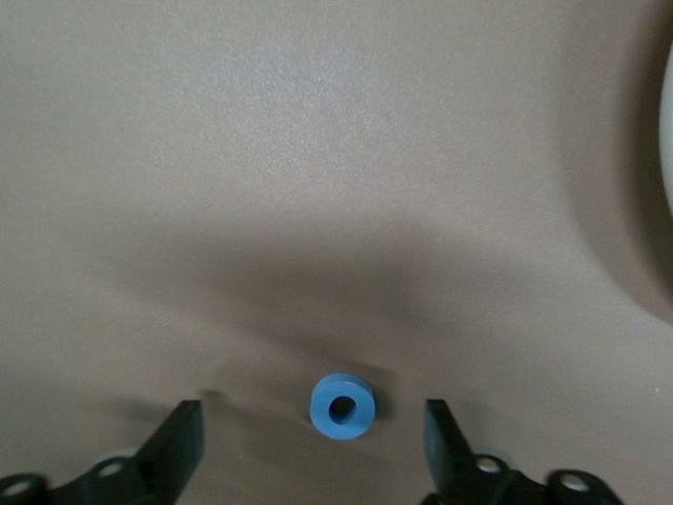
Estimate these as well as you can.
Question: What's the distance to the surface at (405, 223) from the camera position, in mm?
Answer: It's about 152 mm away.

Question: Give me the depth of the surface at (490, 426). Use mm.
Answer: The depth is 167 mm.

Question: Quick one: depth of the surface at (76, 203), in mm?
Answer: About 147 mm from the camera.

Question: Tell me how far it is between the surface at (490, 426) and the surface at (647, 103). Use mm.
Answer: I'd say 137 mm.

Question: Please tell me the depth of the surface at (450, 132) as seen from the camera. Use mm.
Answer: I'd estimate 147 mm.

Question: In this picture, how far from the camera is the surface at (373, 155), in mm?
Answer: Depth: 148 mm.

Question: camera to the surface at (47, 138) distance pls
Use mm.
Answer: Close to 143 mm.

